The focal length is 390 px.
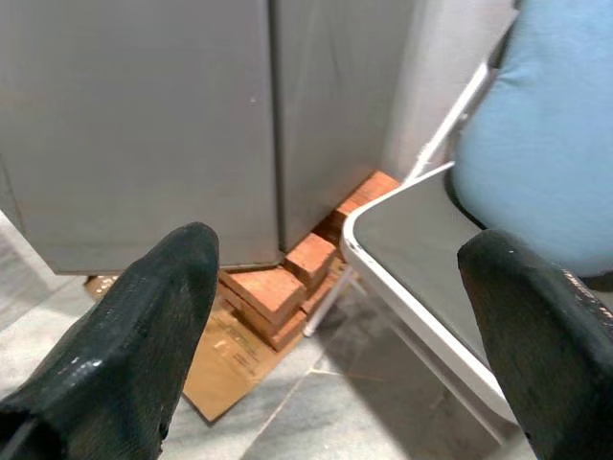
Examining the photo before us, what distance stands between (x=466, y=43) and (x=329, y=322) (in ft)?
2.168

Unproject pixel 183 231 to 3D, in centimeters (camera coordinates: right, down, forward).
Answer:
(-3.0, 0.2, 9.3)

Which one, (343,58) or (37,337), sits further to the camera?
(37,337)

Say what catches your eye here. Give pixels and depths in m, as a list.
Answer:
- chair seat (421, 249): 0.561 m

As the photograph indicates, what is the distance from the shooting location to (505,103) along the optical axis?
21.36 inches

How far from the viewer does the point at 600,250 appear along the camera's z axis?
0.479 meters

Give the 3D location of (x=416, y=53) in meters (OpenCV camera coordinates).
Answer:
(0.233, -0.366, 0.825)

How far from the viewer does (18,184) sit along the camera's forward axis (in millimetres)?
591

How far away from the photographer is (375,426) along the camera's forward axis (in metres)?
0.779

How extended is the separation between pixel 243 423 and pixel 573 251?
0.660 m

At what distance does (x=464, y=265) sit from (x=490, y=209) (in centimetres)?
51.6

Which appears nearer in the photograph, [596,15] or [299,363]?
[596,15]

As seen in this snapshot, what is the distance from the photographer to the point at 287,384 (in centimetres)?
83.2

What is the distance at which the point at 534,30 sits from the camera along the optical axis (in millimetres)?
507

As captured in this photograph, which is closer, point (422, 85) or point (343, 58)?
point (343, 58)

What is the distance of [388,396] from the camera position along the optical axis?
32.17 inches

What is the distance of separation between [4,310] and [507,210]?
3.722ft

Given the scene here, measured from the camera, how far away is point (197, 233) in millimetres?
95
